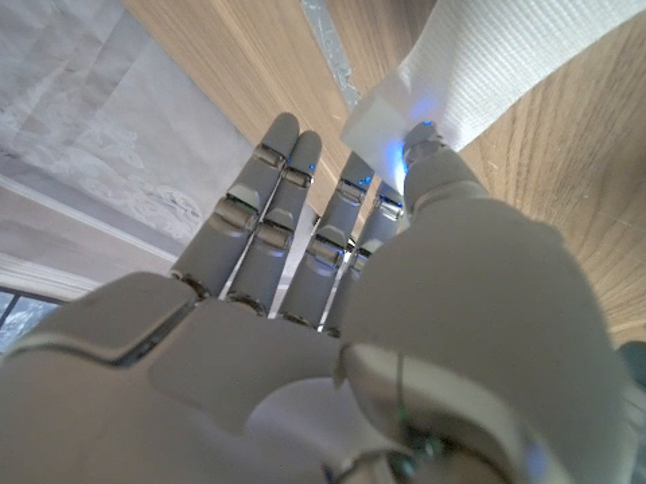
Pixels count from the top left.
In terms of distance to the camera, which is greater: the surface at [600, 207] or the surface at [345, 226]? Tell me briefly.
The surface at [600, 207] is the more distant one.
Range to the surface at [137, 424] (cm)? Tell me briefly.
4.5 centimeters or so.
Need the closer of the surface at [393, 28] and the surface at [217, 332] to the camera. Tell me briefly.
The surface at [217, 332], I think.
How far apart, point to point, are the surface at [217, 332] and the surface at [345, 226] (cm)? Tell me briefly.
I get 8.0 centimeters.
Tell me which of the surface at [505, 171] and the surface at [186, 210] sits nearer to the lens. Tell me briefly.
The surface at [505, 171], it seems.
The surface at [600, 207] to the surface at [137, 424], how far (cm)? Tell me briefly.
Roughly 25.4 centimeters in a straight line.
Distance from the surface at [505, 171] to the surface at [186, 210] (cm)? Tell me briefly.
Roughly 39.5 centimeters in a straight line.
